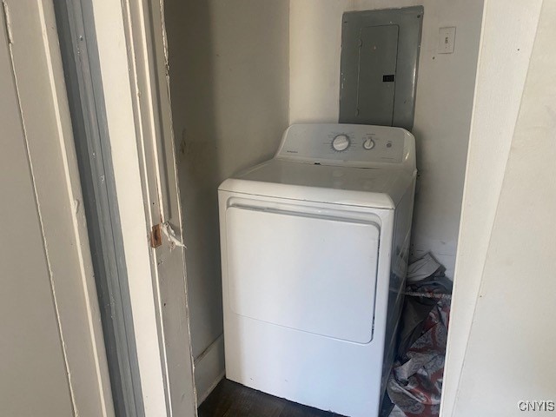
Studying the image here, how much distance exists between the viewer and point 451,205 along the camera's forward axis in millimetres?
2014

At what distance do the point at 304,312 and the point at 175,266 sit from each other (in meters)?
0.65

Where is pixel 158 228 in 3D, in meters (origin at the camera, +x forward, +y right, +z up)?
(0.91, -0.26, -0.04)

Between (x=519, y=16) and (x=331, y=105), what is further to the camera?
(x=331, y=105)

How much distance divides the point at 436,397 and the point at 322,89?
148 centimetres

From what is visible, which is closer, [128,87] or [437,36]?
[128,87]

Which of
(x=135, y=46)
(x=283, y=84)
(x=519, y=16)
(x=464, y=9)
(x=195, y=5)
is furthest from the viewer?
(x=283, y=84)

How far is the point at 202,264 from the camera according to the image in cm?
158

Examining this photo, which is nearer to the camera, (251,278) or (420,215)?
(251,278)

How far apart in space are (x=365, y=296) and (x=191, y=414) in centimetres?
65

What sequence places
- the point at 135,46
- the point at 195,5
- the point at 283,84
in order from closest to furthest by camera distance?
the point at 135,46 → the point at 195,5 → the point at 283,84

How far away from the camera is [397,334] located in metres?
1.80

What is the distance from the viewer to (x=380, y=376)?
146cm

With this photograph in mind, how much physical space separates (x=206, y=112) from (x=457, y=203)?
50.9 inches

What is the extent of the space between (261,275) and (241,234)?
6.7 inches

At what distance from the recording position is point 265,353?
162 cm

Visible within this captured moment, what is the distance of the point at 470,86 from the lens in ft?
6.04

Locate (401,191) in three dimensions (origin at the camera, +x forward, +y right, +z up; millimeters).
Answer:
(1459, 441, 60)

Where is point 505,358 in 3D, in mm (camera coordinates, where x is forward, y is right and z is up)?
(712, 395, -260)

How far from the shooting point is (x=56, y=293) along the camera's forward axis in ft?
2.73

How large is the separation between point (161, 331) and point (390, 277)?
0.79 metres

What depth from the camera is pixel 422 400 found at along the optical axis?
1562 millimetres

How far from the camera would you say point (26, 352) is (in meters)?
0.80
